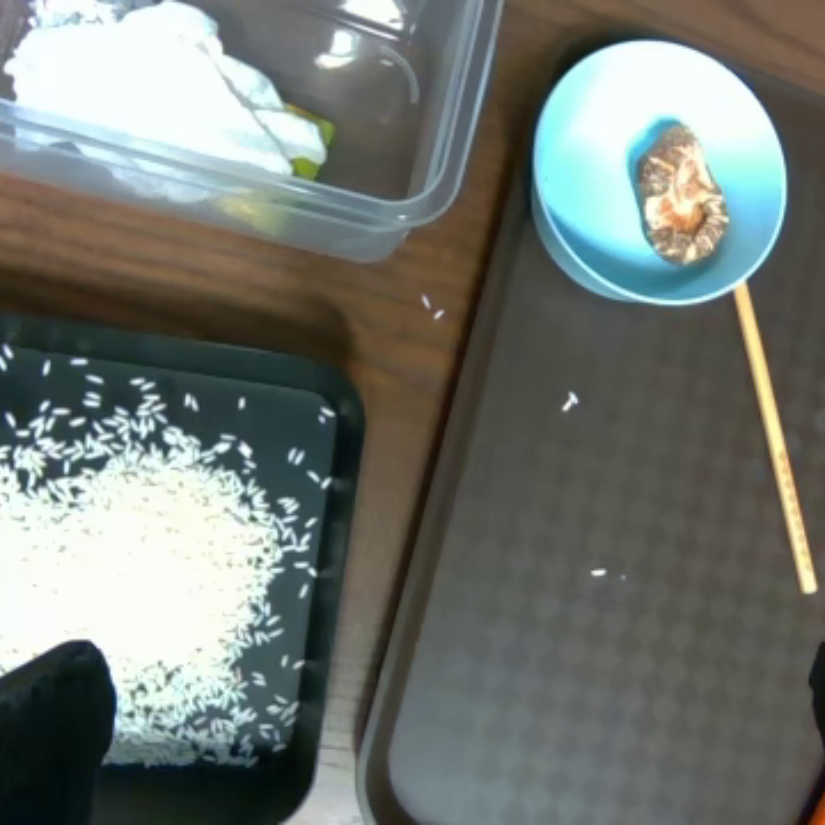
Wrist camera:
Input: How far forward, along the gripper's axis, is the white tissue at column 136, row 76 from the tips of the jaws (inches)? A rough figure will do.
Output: 9
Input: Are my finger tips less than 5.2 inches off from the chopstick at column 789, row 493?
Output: No
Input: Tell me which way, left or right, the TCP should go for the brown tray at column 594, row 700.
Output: right
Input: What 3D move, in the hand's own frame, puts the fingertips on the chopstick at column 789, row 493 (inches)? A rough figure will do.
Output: right 7; down 5; forward 10
